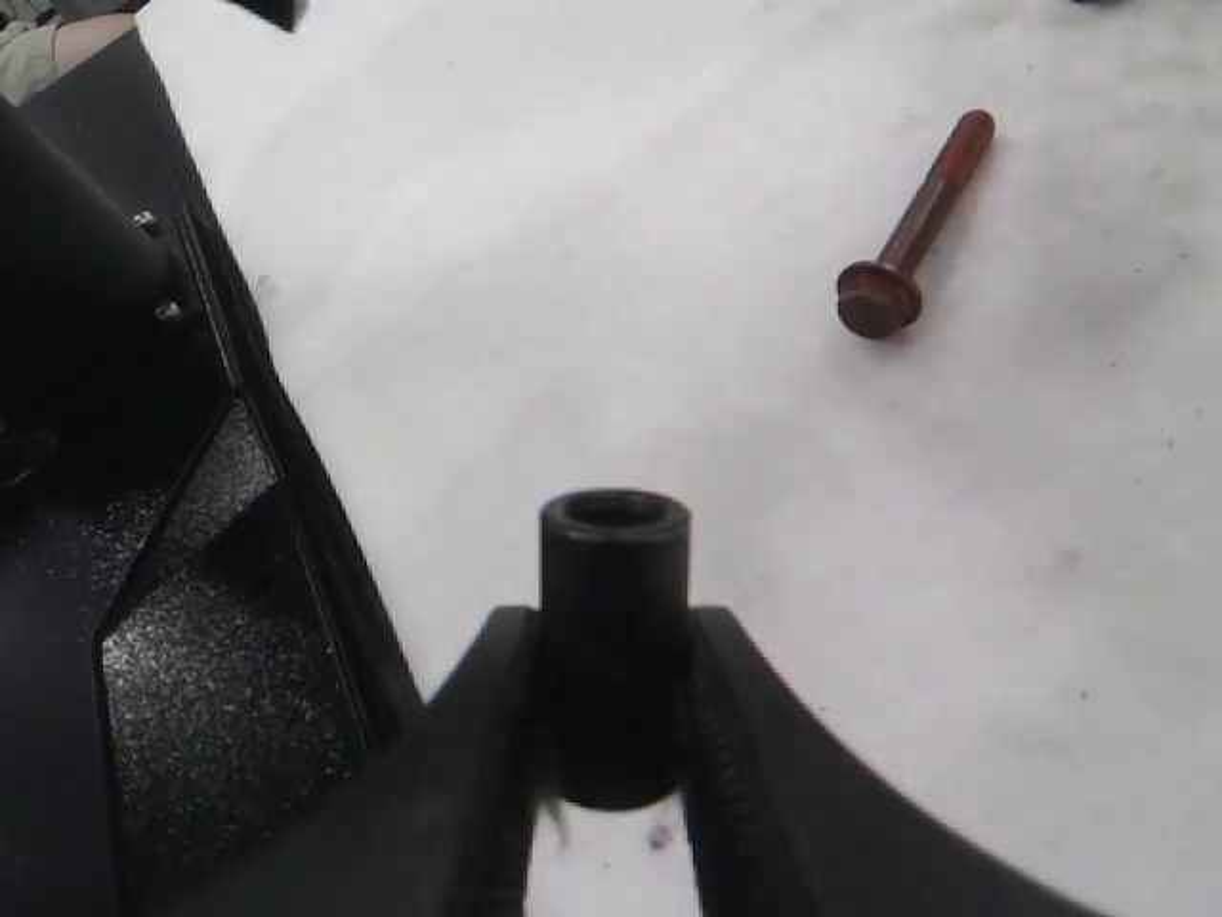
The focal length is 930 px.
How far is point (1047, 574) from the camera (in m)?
0.18
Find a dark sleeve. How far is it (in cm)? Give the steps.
Location: (615, 562)
Endpoints: (611, 809), (616, 490)
Size in the image = √((616 − 611)² + (809 − 490)²) = 319 px
Actual size ≈ 3.6 cm
Distance = focal length × actual size / size in the image = 930 × 3.6 / 319 = 10.5 cm
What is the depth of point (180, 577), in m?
0.27
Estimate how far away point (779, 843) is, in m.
0.07
